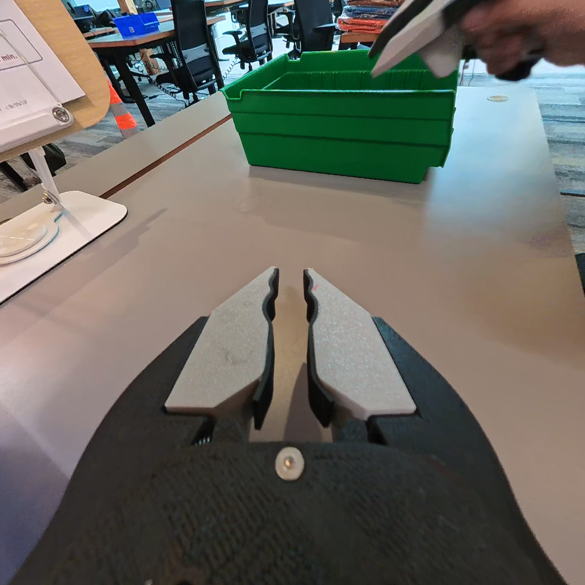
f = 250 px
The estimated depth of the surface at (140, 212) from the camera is 35.0cm.
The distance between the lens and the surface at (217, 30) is 405.8cm.
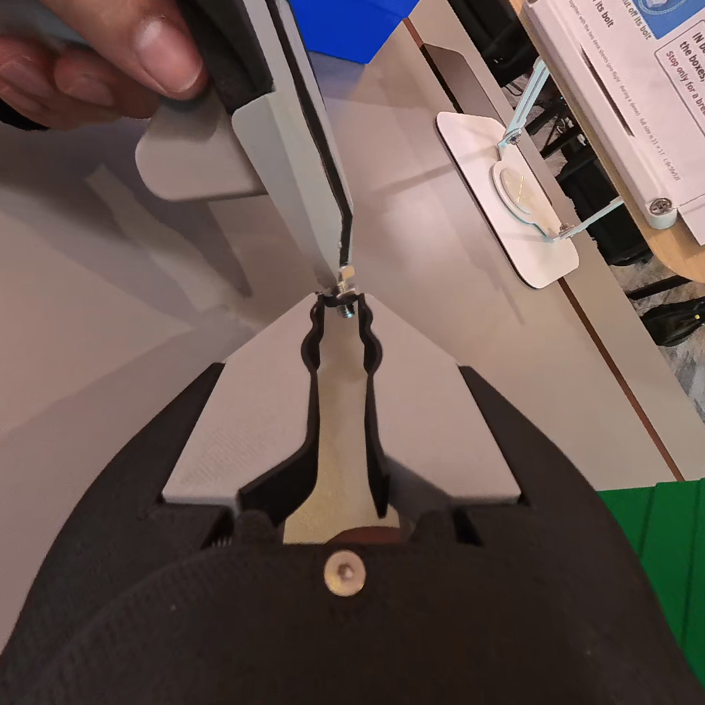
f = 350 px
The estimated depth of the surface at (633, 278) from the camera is 295.6cm.
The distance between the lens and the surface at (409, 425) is 7.9cm.
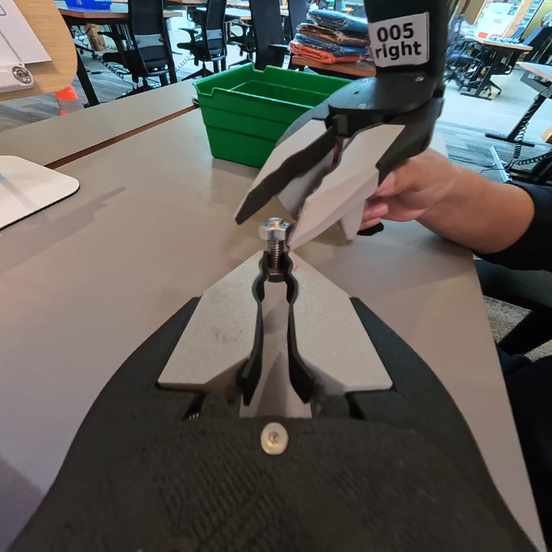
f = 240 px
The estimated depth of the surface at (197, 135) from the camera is 46.4cm.
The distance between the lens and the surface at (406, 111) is 14.8cm.
